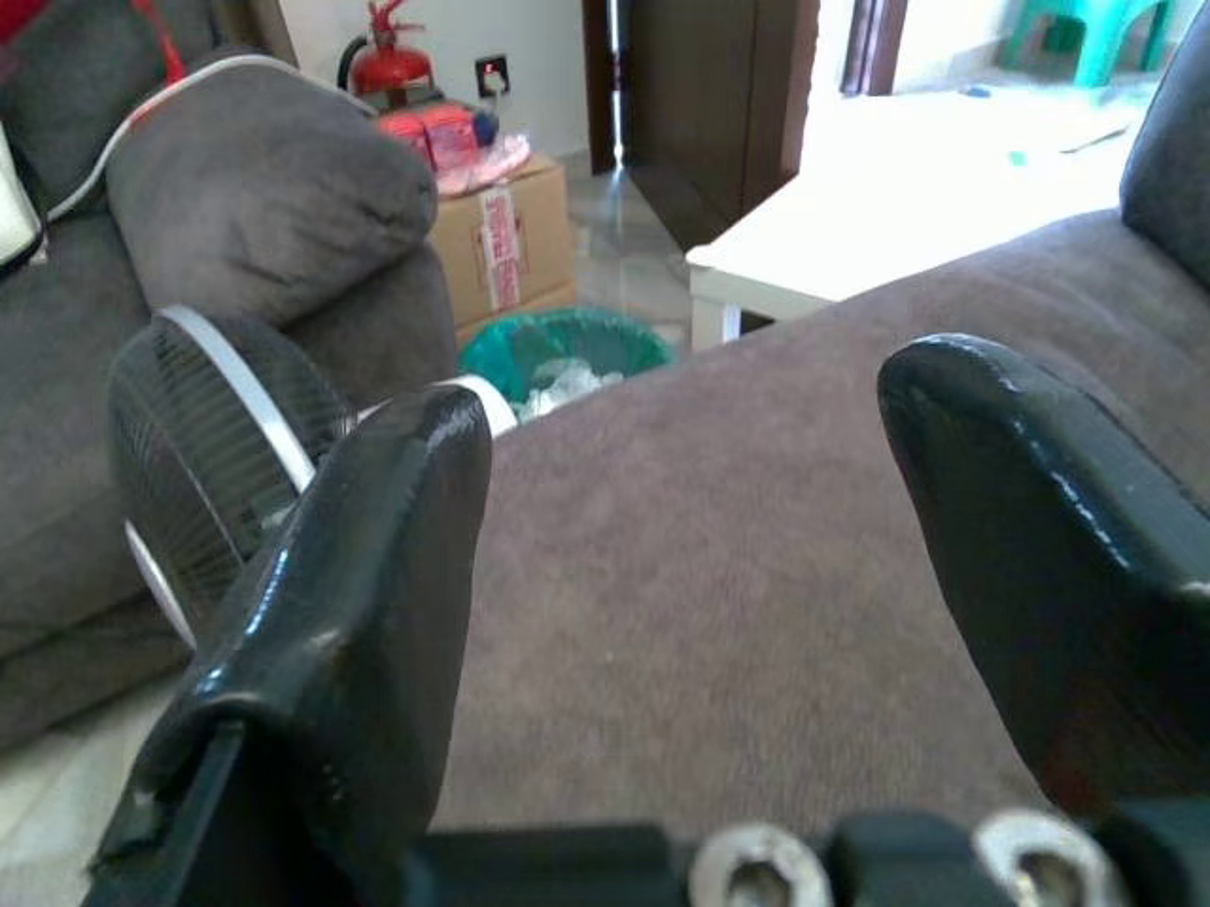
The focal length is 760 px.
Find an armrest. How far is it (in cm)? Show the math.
Location: (261, 197)
Edges: (134, 265), (371, 121)
Span in the image = √((371 − 134)² + (265 − 121)²) = 277 px
Physical span ≈ 25.3 cm
Depth = focal length × physical span / span in the image = 760 × 25.3 / 277 = 69.4 cm
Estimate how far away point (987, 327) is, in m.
0.408
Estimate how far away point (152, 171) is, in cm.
74.8
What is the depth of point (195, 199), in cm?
66.0
